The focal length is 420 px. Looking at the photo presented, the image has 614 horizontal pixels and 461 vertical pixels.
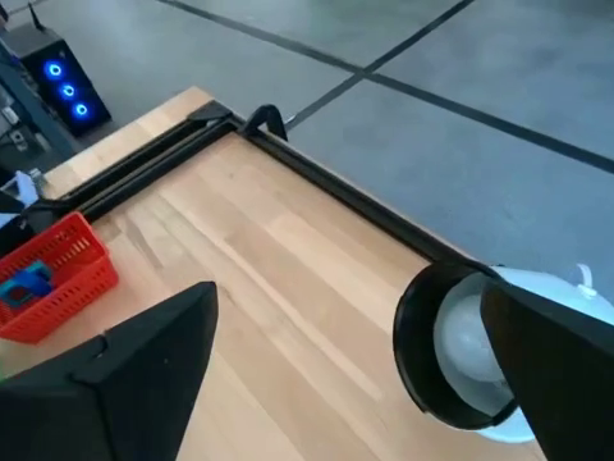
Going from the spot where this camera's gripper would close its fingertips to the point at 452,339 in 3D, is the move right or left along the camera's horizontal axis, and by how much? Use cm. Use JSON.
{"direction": "right", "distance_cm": 8.7}

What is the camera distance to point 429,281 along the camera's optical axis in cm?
29.6

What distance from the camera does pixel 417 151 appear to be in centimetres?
184.2

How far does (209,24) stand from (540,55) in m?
2.222

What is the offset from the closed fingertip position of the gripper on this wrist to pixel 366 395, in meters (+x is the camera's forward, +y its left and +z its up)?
(0.293, -0.045, -0.141)

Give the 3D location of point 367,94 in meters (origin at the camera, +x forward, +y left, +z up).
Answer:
(2.177, -0.320, 0.717)

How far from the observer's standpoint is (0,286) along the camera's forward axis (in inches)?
20.93

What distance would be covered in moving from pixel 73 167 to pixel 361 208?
0.524 m

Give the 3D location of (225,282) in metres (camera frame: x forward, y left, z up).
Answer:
(0.519, 0.101, -0.064)

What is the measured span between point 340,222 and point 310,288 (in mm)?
104

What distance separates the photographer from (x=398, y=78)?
221.2cm

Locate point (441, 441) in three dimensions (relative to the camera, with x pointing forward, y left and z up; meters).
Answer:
(0.365, -0.120, -0.187)

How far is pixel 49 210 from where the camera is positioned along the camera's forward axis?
62.8 cm

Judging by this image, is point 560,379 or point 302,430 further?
point 302,430

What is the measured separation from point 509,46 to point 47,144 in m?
2.458

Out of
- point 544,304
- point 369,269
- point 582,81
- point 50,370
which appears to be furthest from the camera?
point 582,81

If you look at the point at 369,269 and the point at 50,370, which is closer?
the point at 50,370

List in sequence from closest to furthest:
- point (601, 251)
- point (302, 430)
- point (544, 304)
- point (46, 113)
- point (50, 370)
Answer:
point (50, 370), point (544, 304), point (302, 430), point (601, 251), point (46, 113)

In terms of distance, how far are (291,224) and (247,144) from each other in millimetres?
200

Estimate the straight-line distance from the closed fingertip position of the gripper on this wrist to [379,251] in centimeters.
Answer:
40.1

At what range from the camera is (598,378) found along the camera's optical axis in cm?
6.8

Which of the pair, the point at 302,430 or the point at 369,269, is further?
the point at 369,269

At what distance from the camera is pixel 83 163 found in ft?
2.405

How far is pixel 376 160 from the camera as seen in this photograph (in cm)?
185.1

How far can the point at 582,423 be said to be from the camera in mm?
72

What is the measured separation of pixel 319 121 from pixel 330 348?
180.0 cm

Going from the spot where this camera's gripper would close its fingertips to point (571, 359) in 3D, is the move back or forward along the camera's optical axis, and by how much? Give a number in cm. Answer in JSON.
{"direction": "back", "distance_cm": 3.5}
